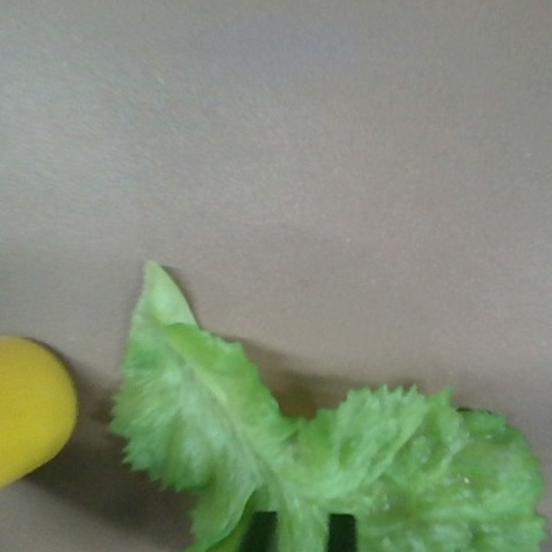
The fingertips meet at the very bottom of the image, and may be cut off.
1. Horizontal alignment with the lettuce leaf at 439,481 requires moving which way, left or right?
right
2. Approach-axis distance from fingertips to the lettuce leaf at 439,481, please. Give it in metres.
0.022 m
